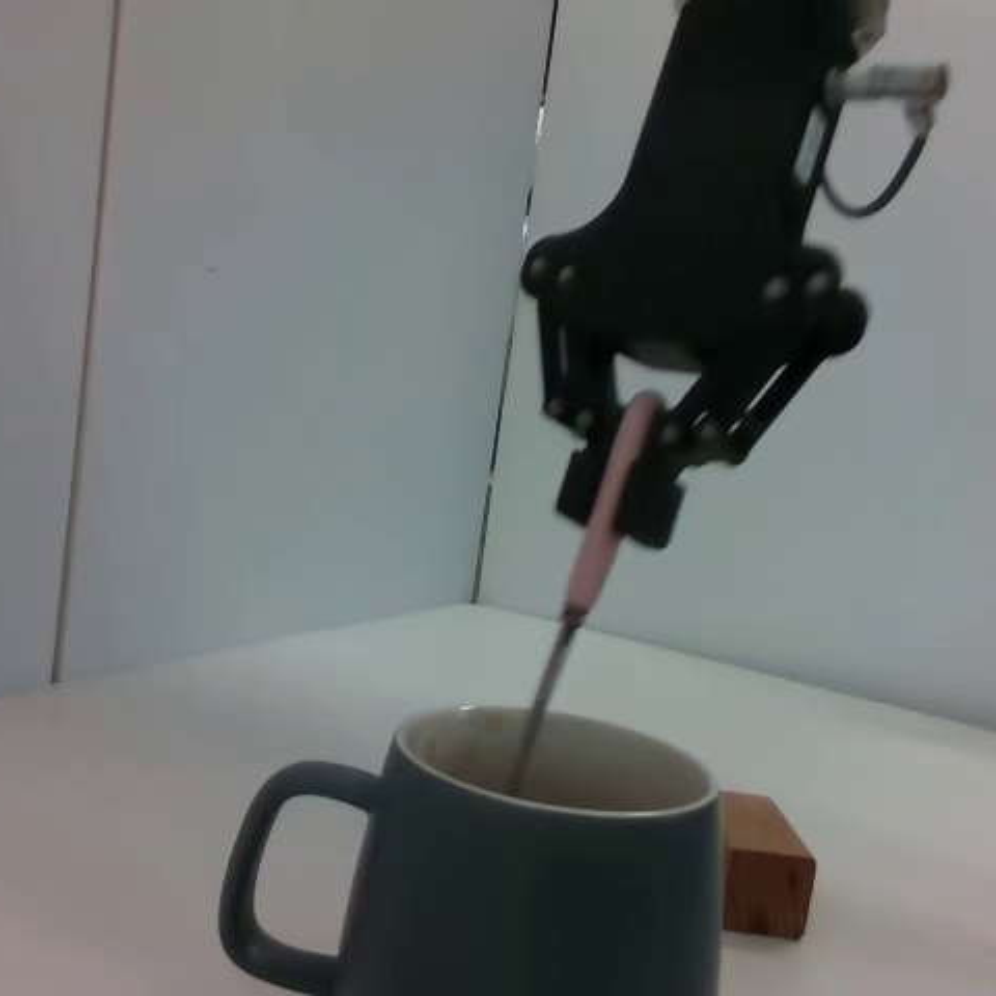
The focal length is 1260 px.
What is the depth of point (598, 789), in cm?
32.7
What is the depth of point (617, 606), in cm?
94.8
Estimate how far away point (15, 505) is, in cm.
58.6
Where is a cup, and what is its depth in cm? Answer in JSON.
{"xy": [577, 887], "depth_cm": 26.6}
